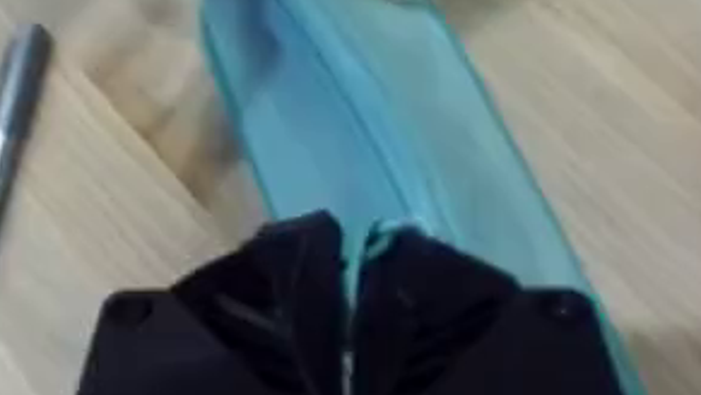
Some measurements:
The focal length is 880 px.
the spot at pixel (x=13, y=275) further than 80 cm from cam
No.

Roughly how much farther back than the spot at pixel (x=687, y=364) is the spot at pixel (x=136, y=1)? Report lengths in cm.
5.9 cm.

What's the depth to the spot at pixel (x=169, y=244)? Report lengths in cm.
32.8 cm.

